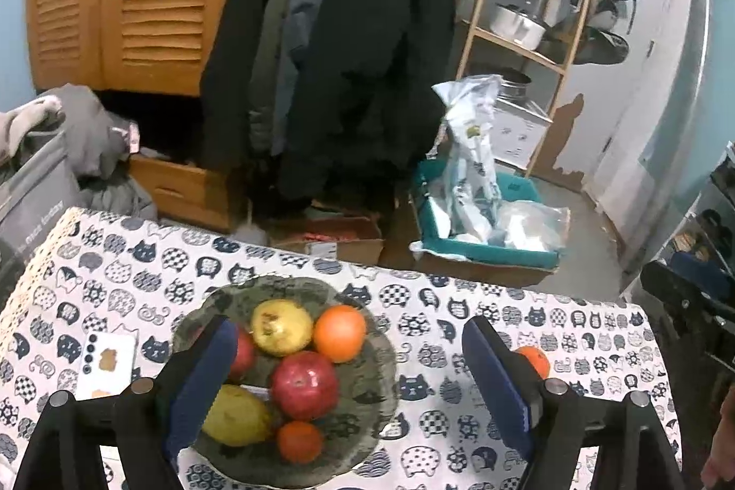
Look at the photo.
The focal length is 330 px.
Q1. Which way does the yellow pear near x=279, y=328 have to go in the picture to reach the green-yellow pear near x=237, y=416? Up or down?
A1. down

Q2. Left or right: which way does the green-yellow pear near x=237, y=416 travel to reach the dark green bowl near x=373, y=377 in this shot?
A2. right

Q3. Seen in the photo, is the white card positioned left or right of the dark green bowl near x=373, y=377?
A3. left

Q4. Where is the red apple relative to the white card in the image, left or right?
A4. right

